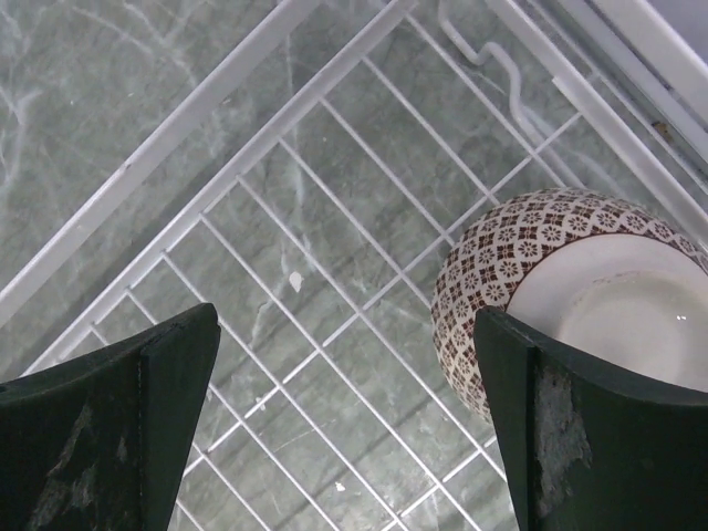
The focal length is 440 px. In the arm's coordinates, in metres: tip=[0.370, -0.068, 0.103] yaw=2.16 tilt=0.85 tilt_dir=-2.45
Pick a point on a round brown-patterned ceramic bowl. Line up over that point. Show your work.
Round brown-patterned ceramic bowl: at (487, 278)
Where the gripper would land: (377, 286)
Offset right in the image ≈ 0.047 m
Offset up in the image ≈ 0.012 m
Image right, in the arm's axes = (cos(yaw), sin(yaw)) = (cos(2.16), sin(2.16)) = (-0.556, 0.831)
Image up, in the arm's axes = (-sin(yaw), cos(yaw)) = (-0.831, -0.556)
Move = offset right * image right + offset up * image up = 0.047 * (-0.556, 0.831) + 0.012 * (-0.831, -0.556) = (-0.036, 0.032) m
New position = tip + move = (0.370, -0.068) + (-0.036, 0.032) = (0.334, -0.036) m
Length of the move = sqrt((-0.036)^2 + 0.032^2) = 0.048 m
Lined up already (within 0.02 m)? 0.048 >= 0.02, so no
